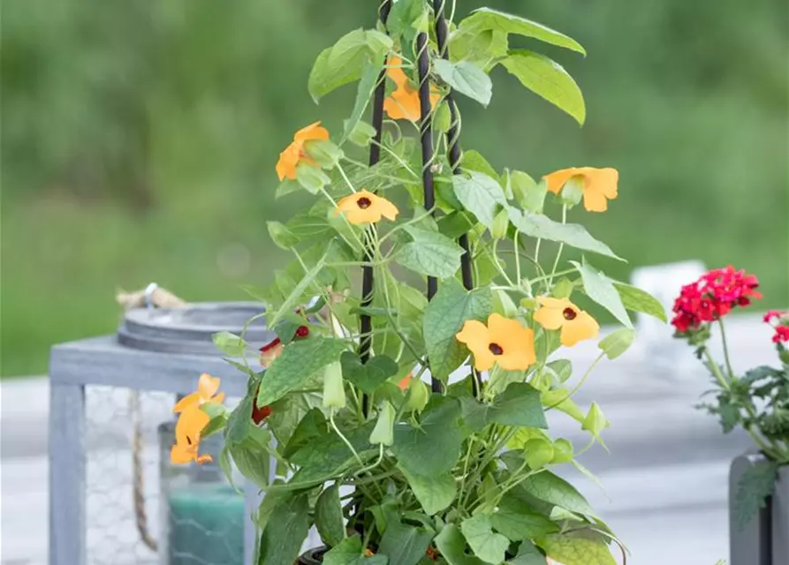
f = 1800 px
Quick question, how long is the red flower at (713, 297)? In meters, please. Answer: 0.09m
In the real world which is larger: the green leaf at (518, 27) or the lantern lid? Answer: the lantern lid
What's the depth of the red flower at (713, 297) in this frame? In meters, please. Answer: 1.71m
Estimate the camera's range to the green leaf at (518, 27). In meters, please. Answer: 1.28m
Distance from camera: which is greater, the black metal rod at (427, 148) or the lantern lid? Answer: the lantern lid
